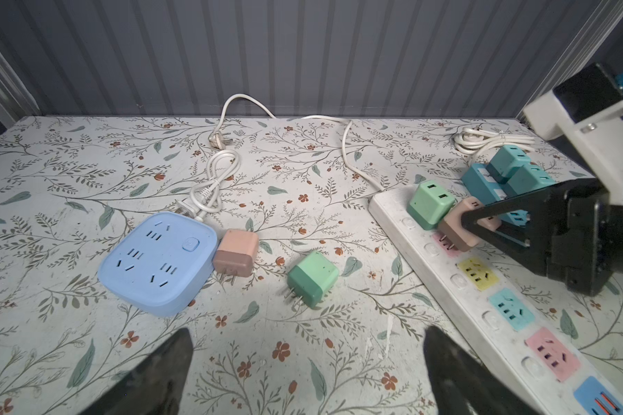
After a left-right flip of the image, is the blue square socket block @ <159, 260> to the right or left of the loose green plug @ <311, 279>? -> right
If you sort the blue square socket block @ <159, 260> and the loose green plug @ <311, 279> by x ascending, which is at index 0, the blue square socket block @ <159, 260> or the loose green plug @ <311, 279>? -> the blue square socket block
